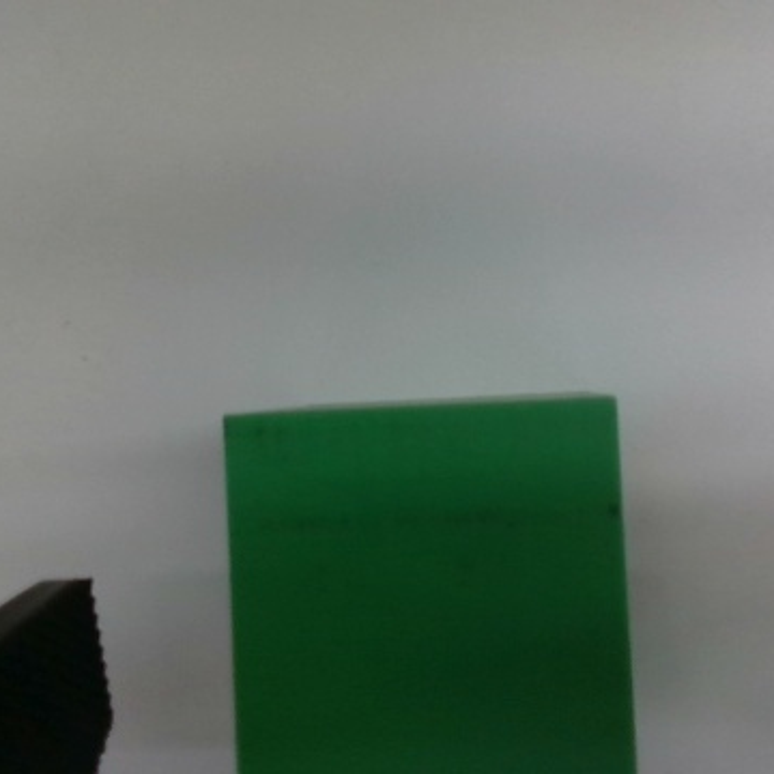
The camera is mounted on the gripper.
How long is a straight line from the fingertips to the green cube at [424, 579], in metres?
0.012m
